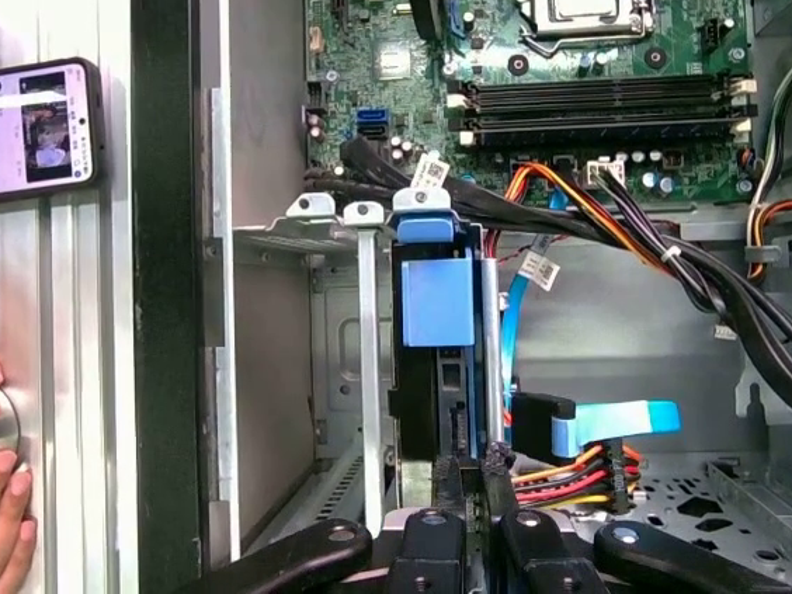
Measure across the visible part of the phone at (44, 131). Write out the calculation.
True size ≈ 7.8 cm
Edges: (44, 63), (44, 193)
Size in the image = 193 - 63 = 130 px
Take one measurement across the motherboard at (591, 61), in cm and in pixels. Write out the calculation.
True size ≈ 24.2 cm
Edges: (308, 61), (749, 61)
Size in the image = 749 - 308 = 441 px
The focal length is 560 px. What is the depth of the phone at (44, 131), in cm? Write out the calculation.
Depth = focal length * true size / size in the image = 560 * 7.8 / 130 = 33.6 cm
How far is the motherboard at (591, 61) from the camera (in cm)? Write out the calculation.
Depth = focal length * true size / size in the image = 560 * 24.2 / 441 = 30.7 cm
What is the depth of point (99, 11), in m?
0.345
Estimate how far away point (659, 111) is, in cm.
29.4
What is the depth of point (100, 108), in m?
0.335
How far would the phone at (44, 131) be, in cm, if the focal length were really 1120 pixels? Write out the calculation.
Depth = focal length * true size / size in the image = 1120 * 7.8 / 130 = 67.2 cm
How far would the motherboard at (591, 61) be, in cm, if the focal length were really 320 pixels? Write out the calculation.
Depth = focal length * true size / size in the image = 320 * 24.2 / 441 = 17.6 cm
